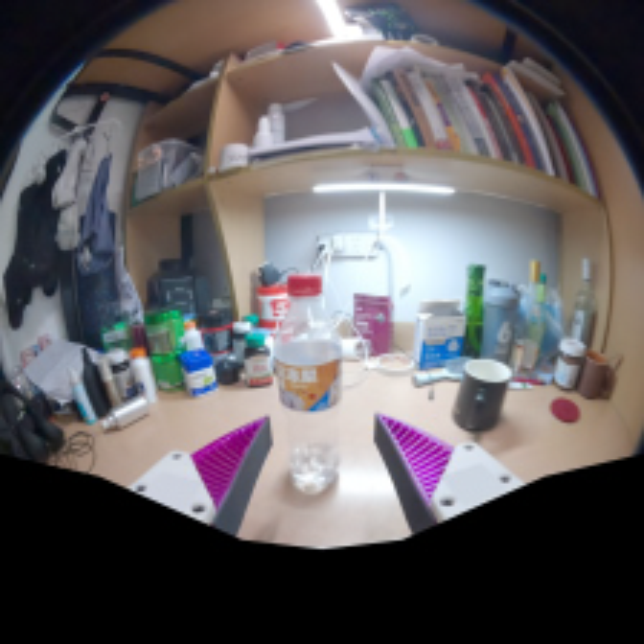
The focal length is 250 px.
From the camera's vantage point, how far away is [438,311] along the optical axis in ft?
1.790

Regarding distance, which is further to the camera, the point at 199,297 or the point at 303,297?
the point at 199,297

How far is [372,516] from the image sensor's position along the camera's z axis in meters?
0.211

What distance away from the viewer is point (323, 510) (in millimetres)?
225

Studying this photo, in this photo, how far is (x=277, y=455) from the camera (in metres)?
0.317

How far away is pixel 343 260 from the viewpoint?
2.637ft

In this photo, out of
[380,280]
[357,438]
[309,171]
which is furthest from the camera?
[380,280]

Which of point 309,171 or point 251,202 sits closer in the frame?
point 309,171

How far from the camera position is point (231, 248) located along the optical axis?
1.933ft

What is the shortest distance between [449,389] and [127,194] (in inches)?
42.79

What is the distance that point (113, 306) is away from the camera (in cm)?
52.7

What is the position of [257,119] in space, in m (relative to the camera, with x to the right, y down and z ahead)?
(-0.213, -0.648, 0.586)

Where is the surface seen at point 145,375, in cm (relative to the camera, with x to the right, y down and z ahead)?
(-36.7, 11.2, 41.1)

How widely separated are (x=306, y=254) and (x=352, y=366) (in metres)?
0.412

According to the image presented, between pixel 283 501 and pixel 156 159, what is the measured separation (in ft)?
2.666

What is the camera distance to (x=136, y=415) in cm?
34.3

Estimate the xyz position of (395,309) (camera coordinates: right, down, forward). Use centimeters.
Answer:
(23.9, -3.9, 81.5)

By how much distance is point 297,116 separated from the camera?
25.84 inches

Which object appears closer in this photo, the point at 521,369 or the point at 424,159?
the point at 424,159

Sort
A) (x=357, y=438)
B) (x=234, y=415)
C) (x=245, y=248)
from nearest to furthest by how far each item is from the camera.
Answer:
(x=357, y=438) → (x=234, y=415) → (x=245, y=248)

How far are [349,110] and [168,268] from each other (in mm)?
792

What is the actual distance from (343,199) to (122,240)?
29.79 inches

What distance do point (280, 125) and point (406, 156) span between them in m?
0.376
